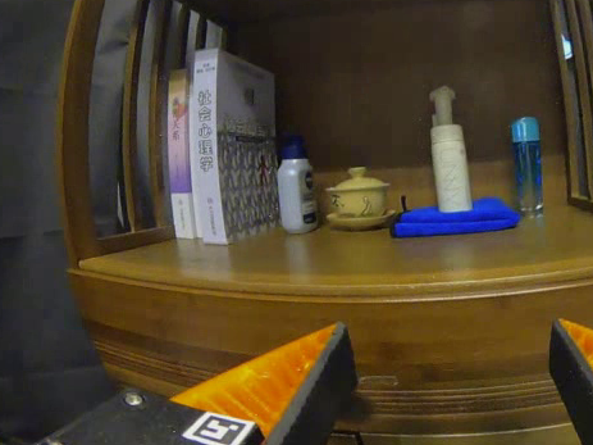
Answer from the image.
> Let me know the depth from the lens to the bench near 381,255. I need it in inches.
14.8 in
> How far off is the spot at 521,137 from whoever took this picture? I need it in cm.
44.5 cm
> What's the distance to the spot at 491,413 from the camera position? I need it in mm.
257 mm
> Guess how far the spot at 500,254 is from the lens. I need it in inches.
12.4 in
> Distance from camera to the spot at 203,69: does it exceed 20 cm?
yes
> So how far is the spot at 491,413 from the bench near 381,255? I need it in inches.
7.3 in
